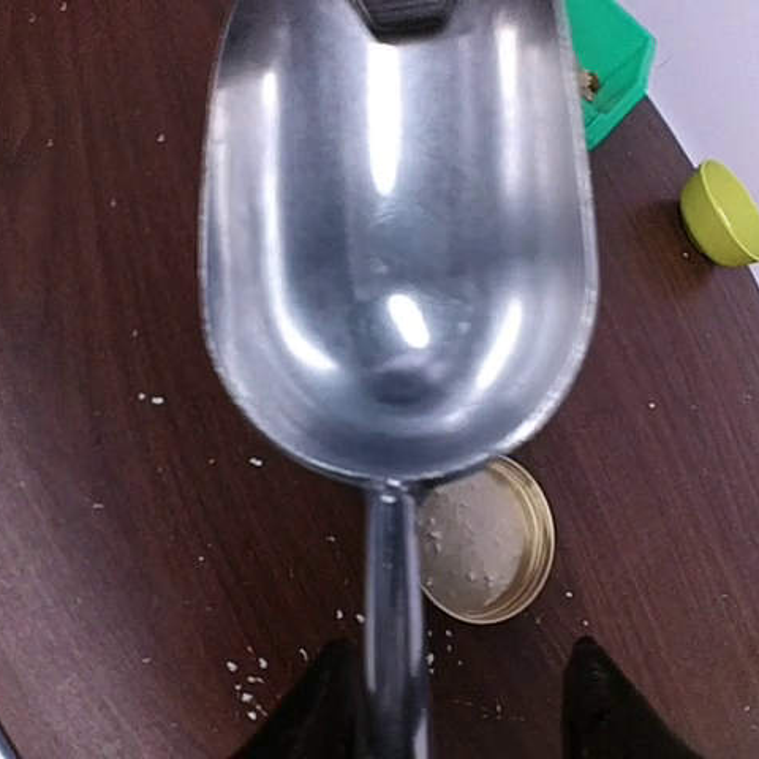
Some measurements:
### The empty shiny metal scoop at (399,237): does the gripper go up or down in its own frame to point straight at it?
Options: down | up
up

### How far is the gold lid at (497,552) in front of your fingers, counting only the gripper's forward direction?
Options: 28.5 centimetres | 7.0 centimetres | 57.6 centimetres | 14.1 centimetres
14.1 centimetres

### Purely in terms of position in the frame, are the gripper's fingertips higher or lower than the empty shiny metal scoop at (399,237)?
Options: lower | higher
lower

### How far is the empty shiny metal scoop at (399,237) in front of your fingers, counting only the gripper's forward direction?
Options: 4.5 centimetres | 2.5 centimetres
2.5 centimetres

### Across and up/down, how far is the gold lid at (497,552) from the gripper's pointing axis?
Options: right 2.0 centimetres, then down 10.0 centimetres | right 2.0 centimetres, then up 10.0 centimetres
right 2.0 centimetres, then down 10.0 centimetres

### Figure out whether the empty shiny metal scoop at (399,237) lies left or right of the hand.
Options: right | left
left

